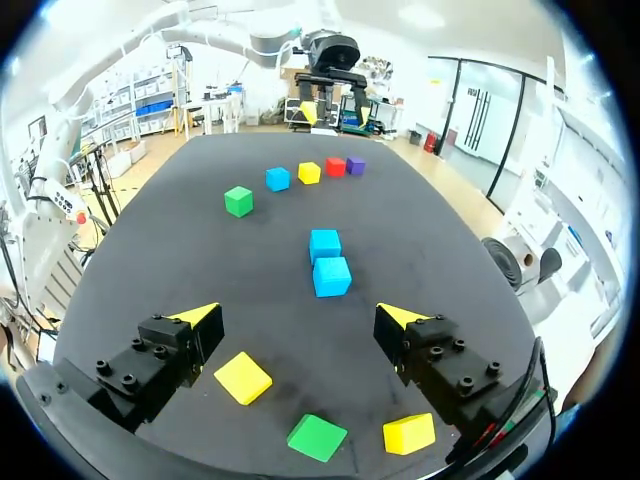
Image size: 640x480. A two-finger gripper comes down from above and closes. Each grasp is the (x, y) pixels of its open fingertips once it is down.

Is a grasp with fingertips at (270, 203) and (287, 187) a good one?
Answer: No

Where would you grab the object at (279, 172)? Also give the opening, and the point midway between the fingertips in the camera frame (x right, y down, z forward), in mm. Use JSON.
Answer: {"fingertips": [[258, 176], [297, 190]], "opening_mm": 84, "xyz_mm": [-50, -86, 362]}

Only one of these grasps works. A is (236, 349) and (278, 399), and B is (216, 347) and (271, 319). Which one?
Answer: A

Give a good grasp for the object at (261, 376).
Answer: [[225, 359], [271, 404]]

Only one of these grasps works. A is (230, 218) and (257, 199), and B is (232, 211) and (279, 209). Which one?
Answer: A

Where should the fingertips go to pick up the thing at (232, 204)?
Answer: [[219, 216], [258, 197]]

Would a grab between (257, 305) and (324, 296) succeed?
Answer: No

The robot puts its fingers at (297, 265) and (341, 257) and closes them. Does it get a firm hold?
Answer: No

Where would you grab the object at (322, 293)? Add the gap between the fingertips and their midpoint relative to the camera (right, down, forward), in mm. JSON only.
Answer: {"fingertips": [[303, 283], [352, 280]], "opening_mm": 53, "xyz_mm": [24, 52, 216]}

